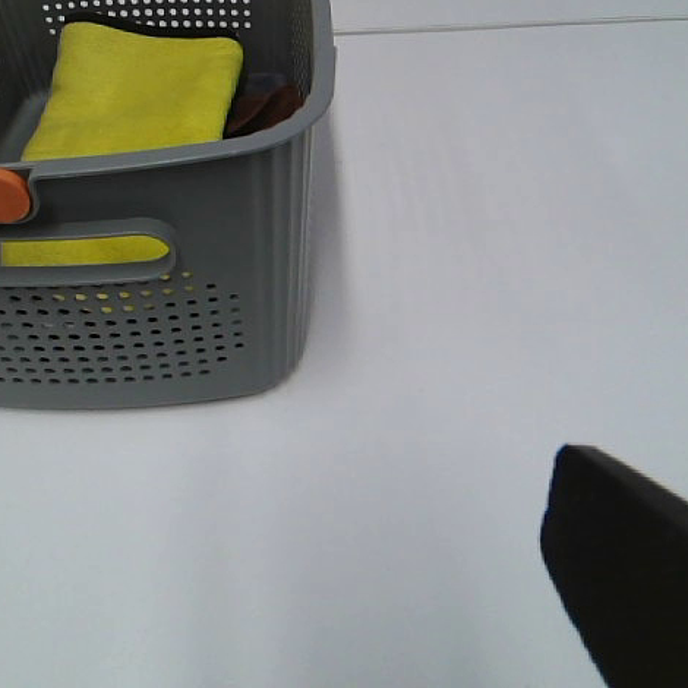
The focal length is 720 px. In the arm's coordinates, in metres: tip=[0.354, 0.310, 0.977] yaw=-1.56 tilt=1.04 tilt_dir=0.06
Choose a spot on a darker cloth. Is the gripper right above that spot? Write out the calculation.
Darker cloth: at (267, 101)
Spot straight below the gripper: below the picture
Error right in the picture ≈ -0.007 m
Error up in the picture ≈ 0.391 m
Picture right, in the arm's axes = (cos(yaw), sin(yaw)) = (cos(-1.56), sin(-1.56)) = (0.011, -1.000)
Picture up, in the arm's axes = (-sin(yaw), cos(yaw)) = (1.000, 0.011)
Move = error right × picture right + error up × picture up = -0.007 × (0.011, -1.000) + 0.391 × (1.000, 0.011) = (0.391, 0.011) m
Target = tip + move = (0.354, 0.310) + (0.391, 0.011) = (0.745, 0.321) m
Distance to move = √(0.391² + 0.011²) = 0.391 m
Lined up (within 0.02 m)? 0.391 ≥ 0.02, so no
